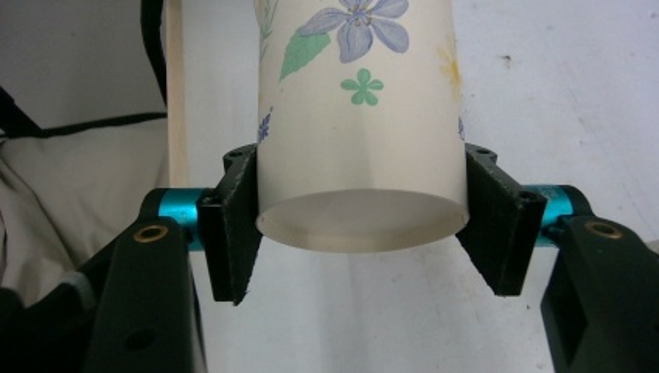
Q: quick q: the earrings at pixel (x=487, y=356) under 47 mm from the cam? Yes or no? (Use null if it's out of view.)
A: null
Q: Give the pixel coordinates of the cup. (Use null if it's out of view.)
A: (x=358, y=117)
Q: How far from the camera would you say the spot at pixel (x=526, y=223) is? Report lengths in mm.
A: 76 mm
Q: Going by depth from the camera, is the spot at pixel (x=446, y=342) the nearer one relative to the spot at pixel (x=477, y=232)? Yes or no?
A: No
